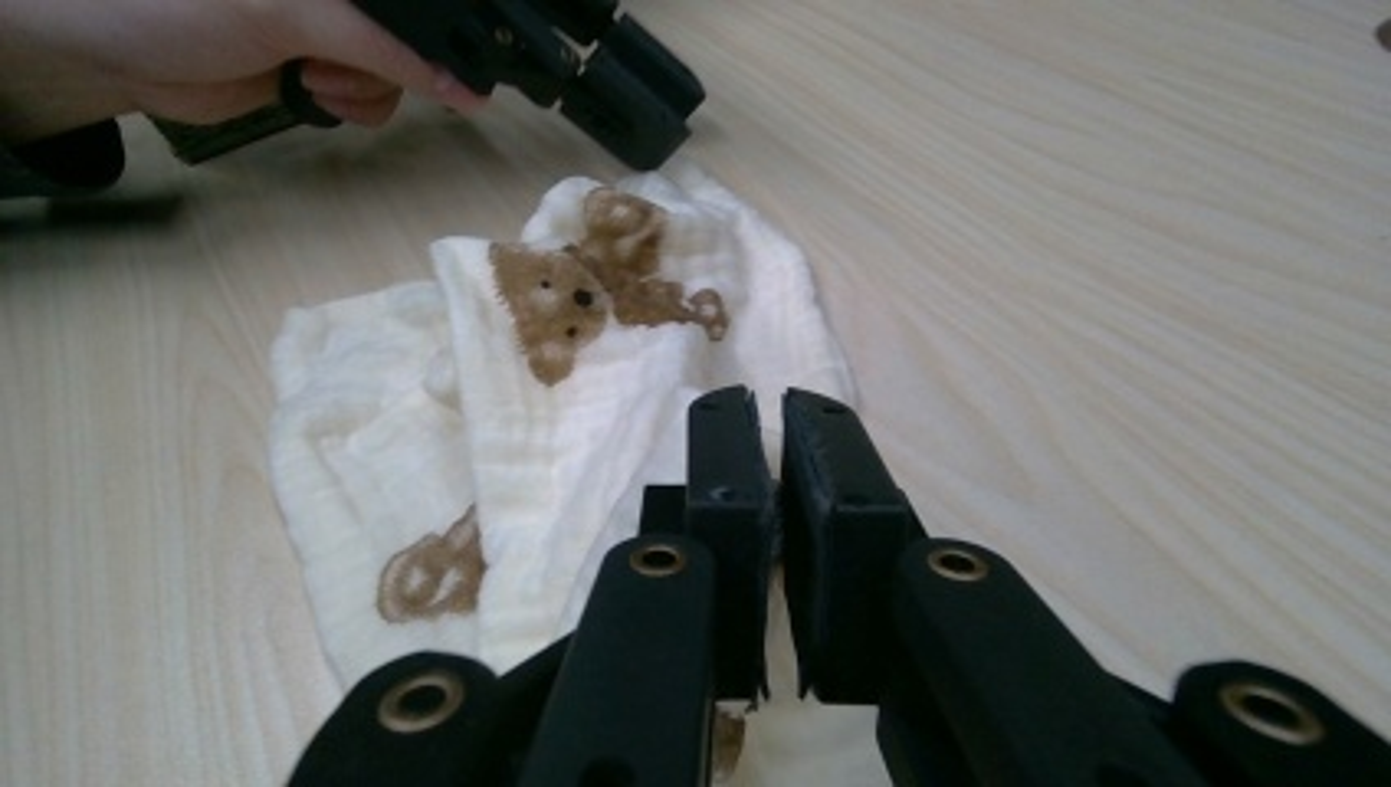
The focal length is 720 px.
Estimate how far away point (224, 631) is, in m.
0.177
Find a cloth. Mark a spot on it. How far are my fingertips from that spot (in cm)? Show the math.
Where the fingertips would meet: at (750, 435), depth ≈ 11.2 cm
Cloth: at (490, 385), depth ≈ 17.4 cm
Forward = object depth − fingertip depth = 17.4 − 11.2 = 6.2 cm
Right of the fingertips ≈ -5.8 cm
Down from the fingertips ≈ -0.8 cm
Straight-line distance = √(forward² + right² + down²) = √(6.2² + (-5.8)² + (-0.8)²) = 8.5 cm
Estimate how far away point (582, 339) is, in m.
0.179
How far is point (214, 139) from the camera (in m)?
0.318
